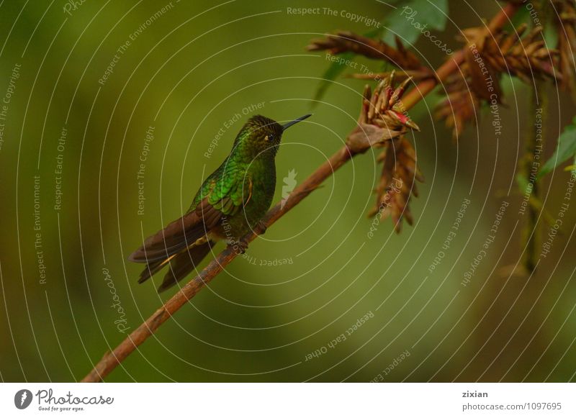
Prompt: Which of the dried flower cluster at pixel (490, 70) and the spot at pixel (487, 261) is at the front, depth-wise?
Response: The dried flower cluster at pixel (490, 70).

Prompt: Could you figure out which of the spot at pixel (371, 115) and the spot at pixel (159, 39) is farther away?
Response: I'd go with the spot at pixel (159, 39).

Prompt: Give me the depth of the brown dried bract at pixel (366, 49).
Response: Its depth is about 40.7 centimetres.

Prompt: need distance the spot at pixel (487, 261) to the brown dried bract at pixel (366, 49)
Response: Straight line: 13.9 centimetres.

